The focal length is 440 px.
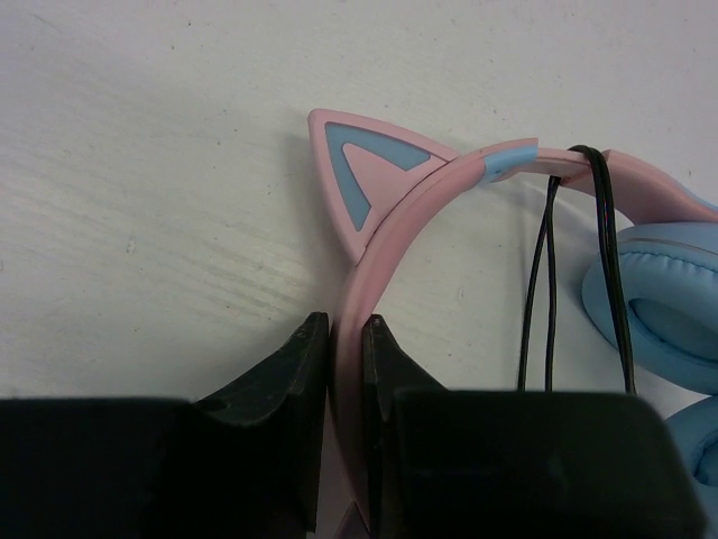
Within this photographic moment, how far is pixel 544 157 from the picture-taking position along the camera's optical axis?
0.161 meters

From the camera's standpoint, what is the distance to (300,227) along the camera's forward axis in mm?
156

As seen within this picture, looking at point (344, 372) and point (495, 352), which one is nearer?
point (344, 372)

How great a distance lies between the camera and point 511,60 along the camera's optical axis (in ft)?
0.693

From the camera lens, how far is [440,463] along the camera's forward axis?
1.23 inches

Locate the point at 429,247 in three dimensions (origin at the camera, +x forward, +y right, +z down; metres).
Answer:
(0.177, 0.027, -0.011)

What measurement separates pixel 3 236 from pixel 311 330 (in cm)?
8.9

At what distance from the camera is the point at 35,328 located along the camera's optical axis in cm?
12.0

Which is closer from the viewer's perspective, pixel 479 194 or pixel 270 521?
pixel 270 521

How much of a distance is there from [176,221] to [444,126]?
117 millimetres

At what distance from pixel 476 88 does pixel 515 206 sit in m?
0.057

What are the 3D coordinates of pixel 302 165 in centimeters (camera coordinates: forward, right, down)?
(15.9, -2.2, -4.0)

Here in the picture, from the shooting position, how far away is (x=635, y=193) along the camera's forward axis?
0.173 meters

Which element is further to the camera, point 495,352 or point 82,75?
point 495,352

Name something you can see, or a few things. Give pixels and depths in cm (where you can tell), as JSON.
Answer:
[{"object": "blue earcup", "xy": [663, 286], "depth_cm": 16.5}, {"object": "cat ear", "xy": [361, 180], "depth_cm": 14.0}, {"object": "thin black cable", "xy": [551, 281]}]

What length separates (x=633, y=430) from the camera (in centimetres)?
3.3

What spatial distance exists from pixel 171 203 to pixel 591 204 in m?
0.197

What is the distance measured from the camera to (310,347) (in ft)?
0.363
